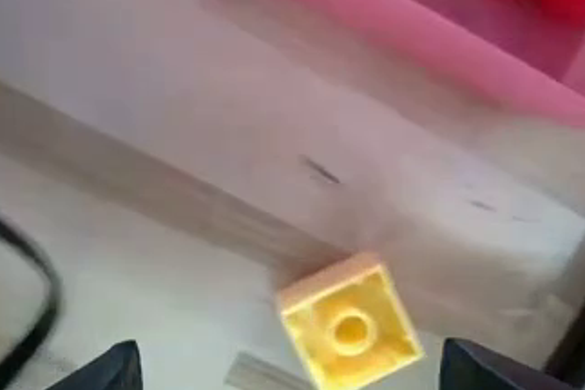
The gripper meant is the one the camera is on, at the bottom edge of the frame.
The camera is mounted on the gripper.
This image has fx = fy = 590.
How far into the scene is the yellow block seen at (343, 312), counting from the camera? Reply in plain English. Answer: In camera coordinates, the yellow block seen at (343, 312) has a depth of 16.8 cm.
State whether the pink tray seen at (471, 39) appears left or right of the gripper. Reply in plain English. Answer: In the photo, the pink tray seen at (471, 39) is found to the right of the gripper.
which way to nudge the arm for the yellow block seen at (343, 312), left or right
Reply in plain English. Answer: With the gripper as reference, the yellow block seen at (343, 312) sits to the right.
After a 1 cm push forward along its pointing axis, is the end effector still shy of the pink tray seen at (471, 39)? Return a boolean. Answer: True
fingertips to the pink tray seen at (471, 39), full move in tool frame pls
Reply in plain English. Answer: Using the gripper's own axes, the move from the fingertips to the pink tray seen at (471, 39) is 3.1 cm to the right, 5.8 cm up and 2.2 cm forward.
